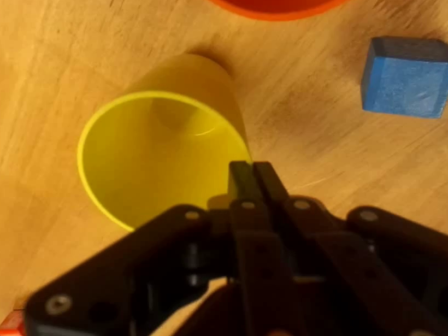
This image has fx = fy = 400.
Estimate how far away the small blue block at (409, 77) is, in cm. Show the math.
Actual span ~ 3.8 cm
Endpoints: (405, 116), (414, 38)
Apparent span = sqrt((414 - 405)**2 + (116 - 38)**2) = 79 px
Distance = focal length * actual span / apparent span = 400 * 3.8 / 79 = 19.2 cm
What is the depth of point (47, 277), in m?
0.421
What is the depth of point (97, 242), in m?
0.364
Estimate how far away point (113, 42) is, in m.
0.254
